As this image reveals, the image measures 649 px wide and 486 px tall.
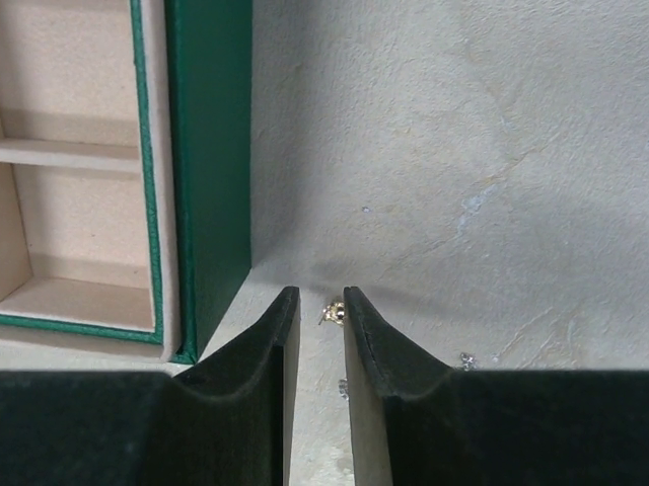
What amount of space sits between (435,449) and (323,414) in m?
0.158

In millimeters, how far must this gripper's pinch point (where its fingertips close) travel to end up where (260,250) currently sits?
31

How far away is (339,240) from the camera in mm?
161

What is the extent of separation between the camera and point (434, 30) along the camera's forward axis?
0.133m

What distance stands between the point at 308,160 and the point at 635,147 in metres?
0.105

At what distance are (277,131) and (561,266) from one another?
11.1 cm

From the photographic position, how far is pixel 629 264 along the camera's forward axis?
0.505 ft

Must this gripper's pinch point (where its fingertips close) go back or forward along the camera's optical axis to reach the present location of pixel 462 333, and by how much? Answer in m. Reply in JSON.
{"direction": "forward", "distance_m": 0.021}

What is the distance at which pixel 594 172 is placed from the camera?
0.143 meters

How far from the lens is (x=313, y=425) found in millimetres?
195

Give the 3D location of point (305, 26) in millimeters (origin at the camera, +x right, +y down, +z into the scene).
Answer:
(-6, -66, 135)

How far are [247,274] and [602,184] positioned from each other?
12.6 centimetres

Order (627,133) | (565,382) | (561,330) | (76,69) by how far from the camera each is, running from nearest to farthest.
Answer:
(565,382) → (76,69) → (627,133) → (561,330)

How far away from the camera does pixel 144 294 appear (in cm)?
12.4

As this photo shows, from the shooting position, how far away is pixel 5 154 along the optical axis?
101 millimetres

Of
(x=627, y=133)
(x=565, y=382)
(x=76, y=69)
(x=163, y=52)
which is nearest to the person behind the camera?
(x=565, y=382)

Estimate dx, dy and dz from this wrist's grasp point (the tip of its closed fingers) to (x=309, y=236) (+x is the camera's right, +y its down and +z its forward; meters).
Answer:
(-0.004, -0.020, 0.012)

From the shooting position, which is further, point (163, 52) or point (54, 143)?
point (54, 143)

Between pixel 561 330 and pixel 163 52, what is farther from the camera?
pixel 561 330

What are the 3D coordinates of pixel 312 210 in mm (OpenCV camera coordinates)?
(-4, -12, 157)

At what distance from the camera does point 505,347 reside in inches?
6.73

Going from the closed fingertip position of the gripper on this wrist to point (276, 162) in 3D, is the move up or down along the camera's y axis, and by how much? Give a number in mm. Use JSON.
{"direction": "up", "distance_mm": 45}

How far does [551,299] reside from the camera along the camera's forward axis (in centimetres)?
16.2

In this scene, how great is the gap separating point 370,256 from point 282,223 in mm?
34

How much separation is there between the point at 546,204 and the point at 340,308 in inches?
3.23

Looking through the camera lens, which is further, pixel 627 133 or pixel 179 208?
pixel 627 133

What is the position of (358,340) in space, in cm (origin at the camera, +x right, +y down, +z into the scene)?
(0.8, 2.2, 9.7)
